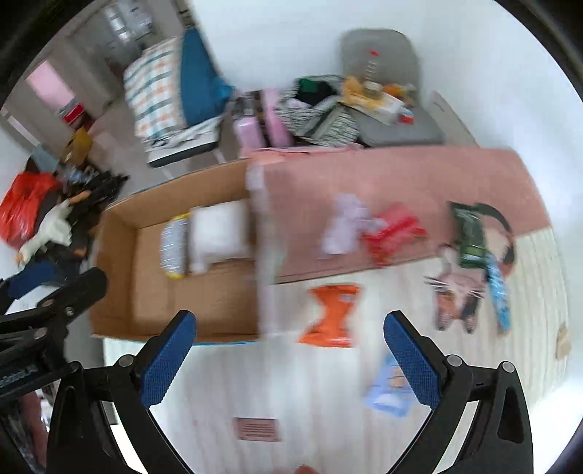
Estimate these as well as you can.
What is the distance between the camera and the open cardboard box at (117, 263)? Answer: 36.3 centimeters
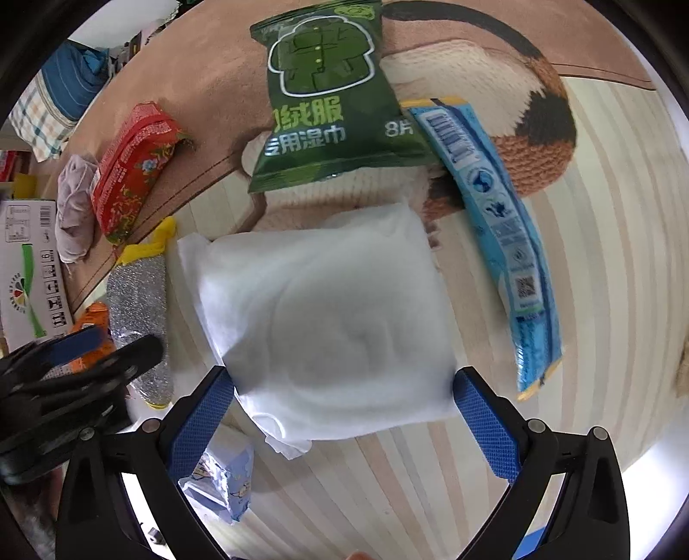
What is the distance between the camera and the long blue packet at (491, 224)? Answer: 11.7 centimeters
